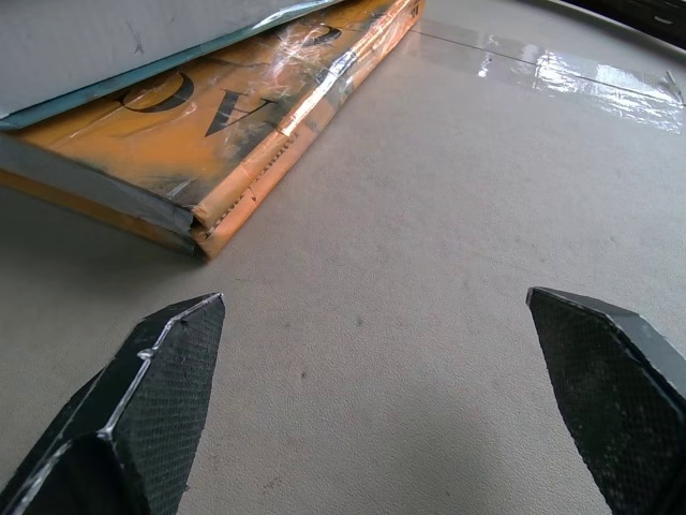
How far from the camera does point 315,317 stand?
12.9cm

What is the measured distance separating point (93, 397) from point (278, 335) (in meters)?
0.07

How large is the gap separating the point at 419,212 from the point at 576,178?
81 millimetres

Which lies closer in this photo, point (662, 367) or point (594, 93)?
point (662, 367)

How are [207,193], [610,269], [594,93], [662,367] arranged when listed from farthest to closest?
[594,93] → [610,269] → [207,193] → [662,367]

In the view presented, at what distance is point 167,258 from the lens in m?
0.14

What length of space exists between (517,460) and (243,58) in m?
0.18

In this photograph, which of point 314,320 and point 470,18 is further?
point 470,18

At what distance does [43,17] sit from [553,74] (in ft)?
0.86

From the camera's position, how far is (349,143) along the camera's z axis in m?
0.19

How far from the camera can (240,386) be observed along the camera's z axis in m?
0.11

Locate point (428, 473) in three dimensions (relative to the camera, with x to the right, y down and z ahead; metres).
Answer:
(0.022, 0.051, 0.101)

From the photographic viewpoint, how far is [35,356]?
0.11 meters

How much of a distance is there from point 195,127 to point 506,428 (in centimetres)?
13.2

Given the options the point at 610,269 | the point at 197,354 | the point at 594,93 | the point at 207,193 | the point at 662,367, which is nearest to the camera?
the point at 662,367

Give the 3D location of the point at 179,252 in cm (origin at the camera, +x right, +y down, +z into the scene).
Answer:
(-5.1, -0.2, 13.9)

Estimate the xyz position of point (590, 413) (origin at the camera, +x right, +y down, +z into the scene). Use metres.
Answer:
(0.046, 0.028, 0.076)

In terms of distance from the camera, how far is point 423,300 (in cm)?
13.5

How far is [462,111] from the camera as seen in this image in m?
0.22

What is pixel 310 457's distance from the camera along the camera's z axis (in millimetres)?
102

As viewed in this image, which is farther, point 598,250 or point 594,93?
point 594,93

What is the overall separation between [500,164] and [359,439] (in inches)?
5.44

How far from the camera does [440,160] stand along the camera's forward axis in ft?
0.61
